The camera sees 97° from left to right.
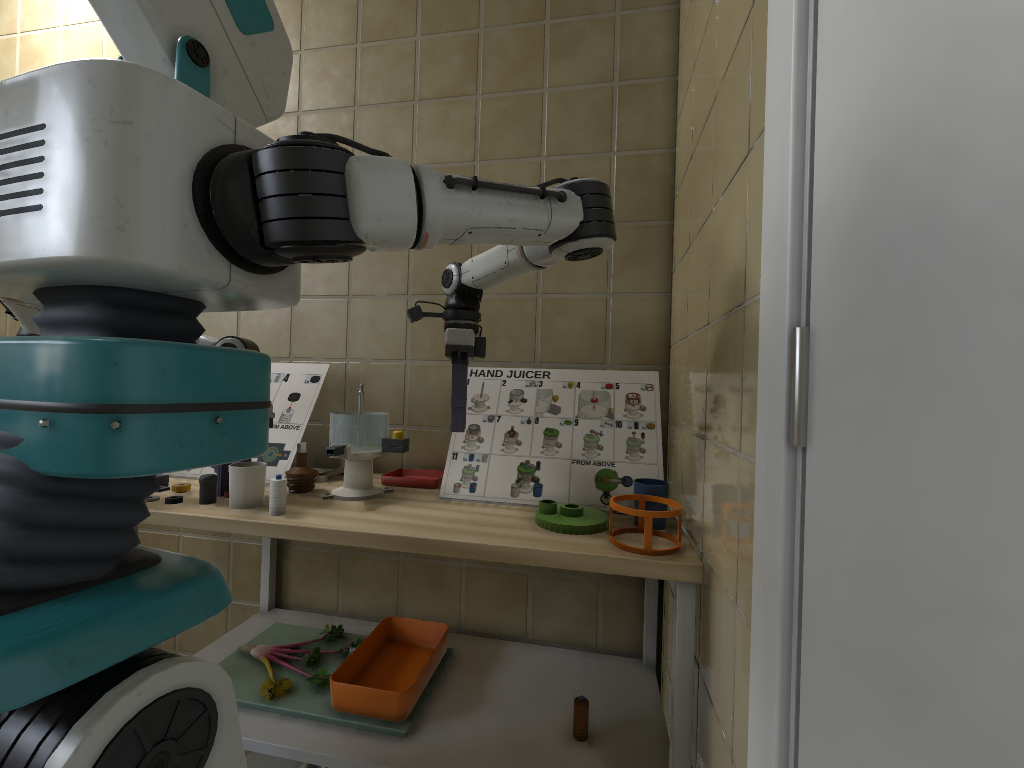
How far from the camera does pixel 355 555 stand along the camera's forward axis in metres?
1.123

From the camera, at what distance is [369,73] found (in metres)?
1.133

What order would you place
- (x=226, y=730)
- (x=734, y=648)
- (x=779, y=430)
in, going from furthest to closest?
1. (x=734, y=648)
2. (x=226, y=730)
3. (x=779, y=430)

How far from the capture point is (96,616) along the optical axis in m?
0.344

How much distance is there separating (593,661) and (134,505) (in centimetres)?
89.7

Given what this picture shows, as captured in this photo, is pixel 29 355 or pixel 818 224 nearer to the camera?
pixel 818 224

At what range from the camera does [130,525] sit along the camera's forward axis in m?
0.428

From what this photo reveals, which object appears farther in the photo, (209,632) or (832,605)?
(209,632)

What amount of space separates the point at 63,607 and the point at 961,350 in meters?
0.600

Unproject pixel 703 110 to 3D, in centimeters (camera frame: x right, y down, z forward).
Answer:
(30.8, -43.9, 72.3)

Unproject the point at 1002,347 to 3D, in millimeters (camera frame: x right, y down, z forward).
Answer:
(191, -14, 175)

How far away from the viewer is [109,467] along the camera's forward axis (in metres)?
0.366

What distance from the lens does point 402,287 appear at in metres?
1.108

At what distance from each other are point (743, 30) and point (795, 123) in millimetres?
271

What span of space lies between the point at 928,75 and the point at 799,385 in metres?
0.192

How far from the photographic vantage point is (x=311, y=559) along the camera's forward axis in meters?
1.146

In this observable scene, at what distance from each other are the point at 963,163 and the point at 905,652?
0.761ft

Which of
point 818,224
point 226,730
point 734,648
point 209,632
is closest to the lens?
point 818,224

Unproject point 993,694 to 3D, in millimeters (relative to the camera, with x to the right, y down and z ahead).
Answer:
(187, 121, 175)

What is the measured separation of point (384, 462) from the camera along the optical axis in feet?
3.647

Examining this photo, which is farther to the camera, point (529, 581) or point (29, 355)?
point (529, 581)

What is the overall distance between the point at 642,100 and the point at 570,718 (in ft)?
4.125

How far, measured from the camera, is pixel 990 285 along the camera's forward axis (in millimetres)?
181
